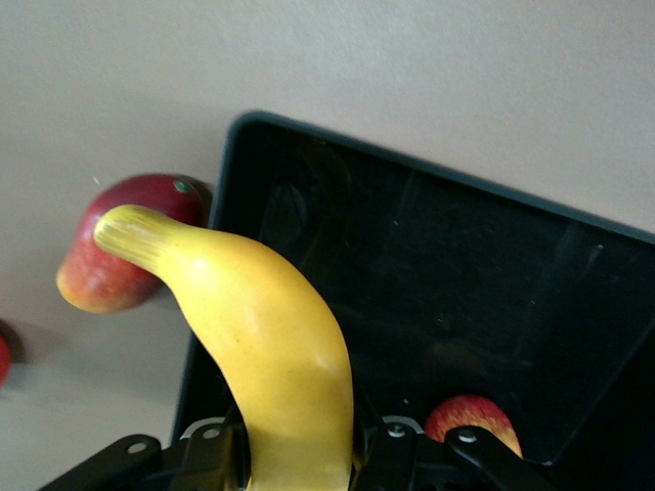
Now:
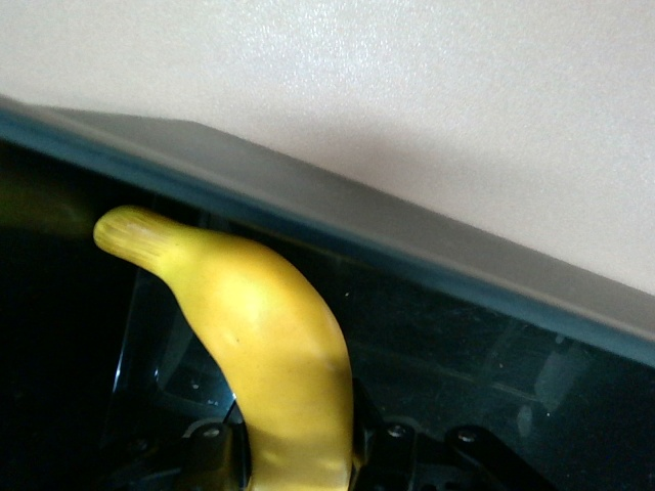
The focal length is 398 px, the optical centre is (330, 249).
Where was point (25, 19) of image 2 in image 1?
[210, 69]
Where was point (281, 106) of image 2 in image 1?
[354, 107]
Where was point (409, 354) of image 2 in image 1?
[438, 261]
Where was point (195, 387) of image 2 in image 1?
hidden
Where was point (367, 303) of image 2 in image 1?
[410, 227]
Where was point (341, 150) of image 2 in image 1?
[390, 131]
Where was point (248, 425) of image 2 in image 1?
on the gripper
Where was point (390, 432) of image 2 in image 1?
on the gripper
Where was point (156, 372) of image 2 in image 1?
hidden
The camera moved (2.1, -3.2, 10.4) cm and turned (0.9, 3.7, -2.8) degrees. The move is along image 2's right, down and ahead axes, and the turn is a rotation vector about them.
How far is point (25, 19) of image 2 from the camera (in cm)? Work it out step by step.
In image 1: (210, 69)
Lens distortion: small
Without the rotation = (210, 69) rotated by (-0.9, -3.7, 2.8) degrees = (191, 66)
Disparity in x = 191 - 25 = 166 px
Pixels from centre = 191 - 330 = -139 px
Depth = (focal length * move right - pixels from centre * move ahead) / disparity = (398 * 2.1 - (-139) * 10.4) / 166 = (835.8 - (-1445.6)) / 166 = 2281.4 / 166 = 13.7 cm
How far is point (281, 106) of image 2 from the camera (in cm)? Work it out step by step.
In image 1: (354, 107)
Lens distortion: small
Without the rotation = (354, 107) rotated by (-0.9, -3.7, 2.8) degrees = (335, 115)
Disparity in x = 335 - 281 = 54 px
Pixels from centre = 335 - 330 = 5 px
Depth = (focal length * move right - pixels from centre * move ahead) / disparity = (398 * 2.1 - 5 * 10.4) / 54 = (835.8 - 52) / 54 = 783.8 / 54 = 14.5 cm
